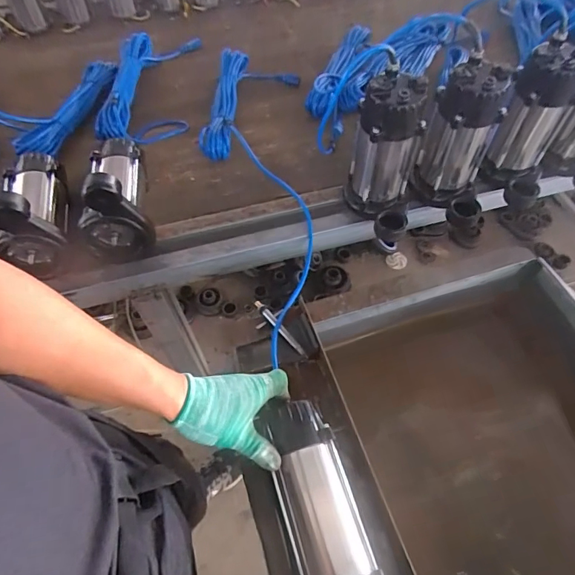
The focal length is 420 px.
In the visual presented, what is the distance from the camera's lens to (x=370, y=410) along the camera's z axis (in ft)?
2.666

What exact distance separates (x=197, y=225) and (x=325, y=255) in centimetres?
96.2

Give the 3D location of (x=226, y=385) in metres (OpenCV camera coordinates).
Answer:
(-0.067, 0.109, 0.467)

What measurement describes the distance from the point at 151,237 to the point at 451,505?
687mm

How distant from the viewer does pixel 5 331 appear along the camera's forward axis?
0.359m

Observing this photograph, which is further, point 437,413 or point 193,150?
point 193,150

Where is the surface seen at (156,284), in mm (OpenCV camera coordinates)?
(-237, -6, 765)

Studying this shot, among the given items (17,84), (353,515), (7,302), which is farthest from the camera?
(17,84)

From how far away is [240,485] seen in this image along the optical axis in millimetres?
1266

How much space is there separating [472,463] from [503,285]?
318 mm

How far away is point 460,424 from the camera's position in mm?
767

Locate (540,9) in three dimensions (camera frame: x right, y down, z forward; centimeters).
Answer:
(63.8, -70.0, 106.5)

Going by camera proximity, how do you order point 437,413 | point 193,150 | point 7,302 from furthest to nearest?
1. point 193,150
2. point 437,413
3. point 7,302

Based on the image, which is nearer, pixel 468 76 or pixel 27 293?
pixel 27 293

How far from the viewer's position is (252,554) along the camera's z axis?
1165mm

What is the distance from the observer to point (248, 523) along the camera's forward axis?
121.7cm

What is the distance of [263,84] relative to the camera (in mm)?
1017

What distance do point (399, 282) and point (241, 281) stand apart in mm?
996

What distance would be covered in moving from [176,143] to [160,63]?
293 mm

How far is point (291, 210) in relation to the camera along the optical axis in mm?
816

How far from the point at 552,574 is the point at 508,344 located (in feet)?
1.168

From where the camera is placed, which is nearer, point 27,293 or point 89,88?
point 27,293

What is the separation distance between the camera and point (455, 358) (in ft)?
2.600
